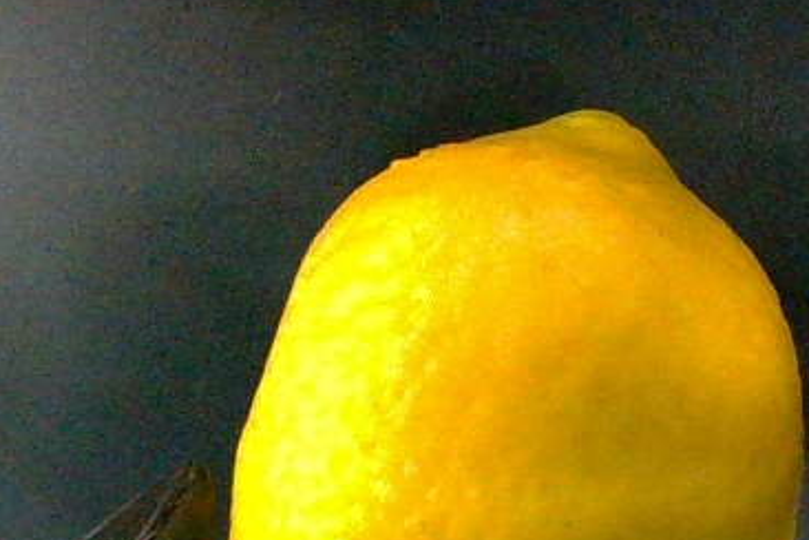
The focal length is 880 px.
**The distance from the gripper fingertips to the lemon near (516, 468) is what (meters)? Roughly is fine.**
0.03 m

